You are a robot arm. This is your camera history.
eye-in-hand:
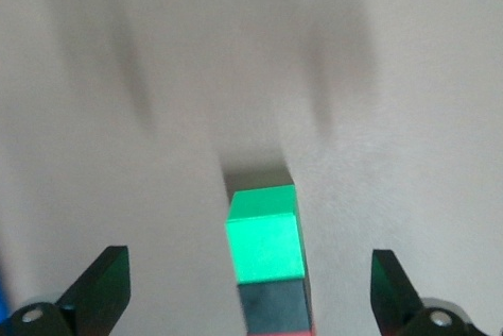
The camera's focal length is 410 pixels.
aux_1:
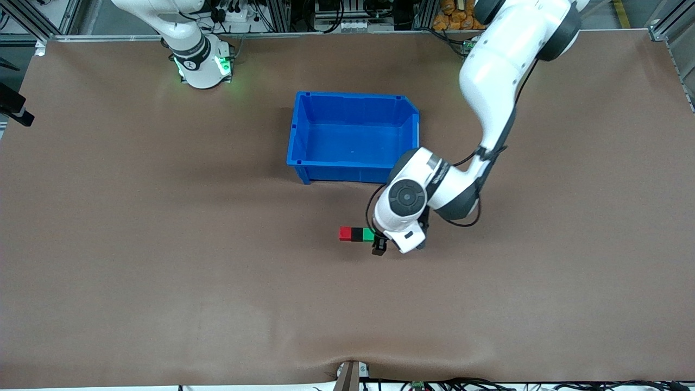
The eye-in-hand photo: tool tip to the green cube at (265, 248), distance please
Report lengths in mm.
Close to 12 millimeters.
